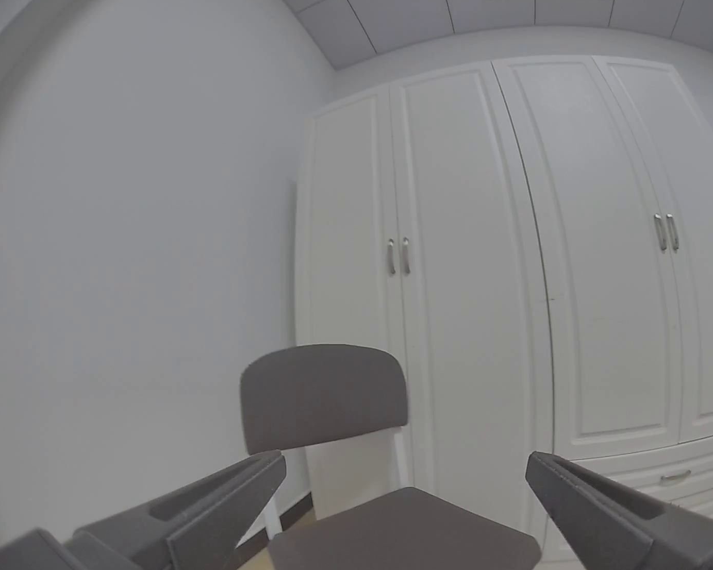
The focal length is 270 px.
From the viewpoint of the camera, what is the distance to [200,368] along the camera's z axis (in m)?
0.768

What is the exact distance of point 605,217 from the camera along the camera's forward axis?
53.5 cm

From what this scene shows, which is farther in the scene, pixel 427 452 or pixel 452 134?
pixel 452 134

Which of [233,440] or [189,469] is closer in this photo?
[189,469]

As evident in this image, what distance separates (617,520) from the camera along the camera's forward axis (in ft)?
0.079

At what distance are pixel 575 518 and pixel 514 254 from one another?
721mm

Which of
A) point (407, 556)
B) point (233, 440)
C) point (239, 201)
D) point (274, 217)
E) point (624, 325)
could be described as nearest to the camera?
point (407, 556)

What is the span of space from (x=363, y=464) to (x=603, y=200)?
1070mm

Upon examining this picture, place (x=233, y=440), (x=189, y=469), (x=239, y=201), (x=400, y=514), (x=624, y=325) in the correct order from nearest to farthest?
(x=400, y=514) < (x=624, y=325) < (x=189, y=469) < (x=233, y=440) < (x=239, y=201)

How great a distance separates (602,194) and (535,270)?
1.042 feet

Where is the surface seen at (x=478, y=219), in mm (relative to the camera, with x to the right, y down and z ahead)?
(337, -195, 705)

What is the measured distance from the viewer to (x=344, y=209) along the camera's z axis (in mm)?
924

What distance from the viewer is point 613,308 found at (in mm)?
490

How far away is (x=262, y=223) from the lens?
1088mm

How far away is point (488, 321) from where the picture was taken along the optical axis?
644mm

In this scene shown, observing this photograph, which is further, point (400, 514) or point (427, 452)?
point (427, 452)

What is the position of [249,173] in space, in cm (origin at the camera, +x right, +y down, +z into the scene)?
(-44.3, -45.7, 105.6)

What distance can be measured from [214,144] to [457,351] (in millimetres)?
1103

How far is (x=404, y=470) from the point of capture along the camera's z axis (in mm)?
567

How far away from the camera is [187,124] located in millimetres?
822

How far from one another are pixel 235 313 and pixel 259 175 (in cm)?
58.3

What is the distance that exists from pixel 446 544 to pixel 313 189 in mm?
1109

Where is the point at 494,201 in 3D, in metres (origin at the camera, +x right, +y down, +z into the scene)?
(0.383, -0.251, 0.691)
